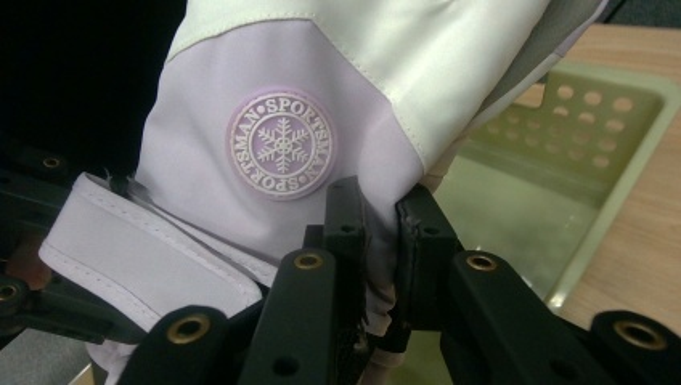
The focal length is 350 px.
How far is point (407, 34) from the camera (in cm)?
8.9
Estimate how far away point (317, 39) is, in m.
0.090
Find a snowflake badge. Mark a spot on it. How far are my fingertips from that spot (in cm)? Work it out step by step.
Where the fingertips would meet: at (367, 212), depth ≈ 11.2 cm
Snowflake badge: at (281, 145), depth ≈ 9.6 cm
Ahead = object depth - fingertip depth = 9.6 - 11.2 = -1.6 cm
Right of the fingertips ≈ -2.5 cm
Down from the fingertips ≈ -1.9 cm
Total distance = √(ahead² + right² + down²) = √((-1.6)² + (-2.5)² + (-1.9)²) = 3.5 cm
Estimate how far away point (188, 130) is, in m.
0.103
